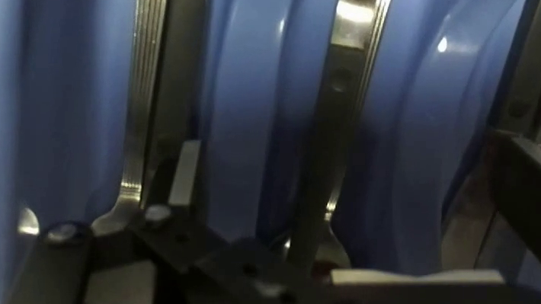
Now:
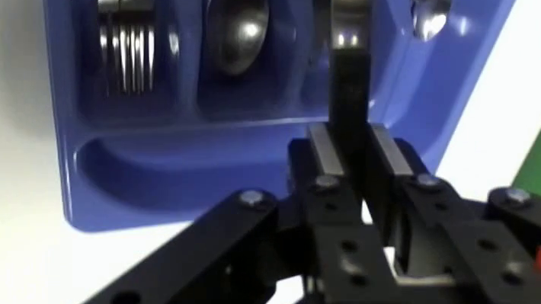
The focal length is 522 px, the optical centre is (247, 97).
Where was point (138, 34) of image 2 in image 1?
hidden
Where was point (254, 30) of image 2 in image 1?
out of view
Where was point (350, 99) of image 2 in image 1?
moved
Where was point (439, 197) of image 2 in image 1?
on the gripper
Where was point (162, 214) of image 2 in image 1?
out of view
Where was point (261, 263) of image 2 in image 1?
on the gripper
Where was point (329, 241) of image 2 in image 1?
on the gripper
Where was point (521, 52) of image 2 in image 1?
out of view
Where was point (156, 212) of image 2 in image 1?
out of view
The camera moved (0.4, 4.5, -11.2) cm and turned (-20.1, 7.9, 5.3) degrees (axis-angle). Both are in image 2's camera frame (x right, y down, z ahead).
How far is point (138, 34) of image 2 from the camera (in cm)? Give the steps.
In image 1: hidden, so can't triangulate
Depth ~ 30.5 cm
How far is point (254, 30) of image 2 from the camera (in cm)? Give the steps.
In image 1: out of view, so can't triangulate
Depth ~ 31.8 cm
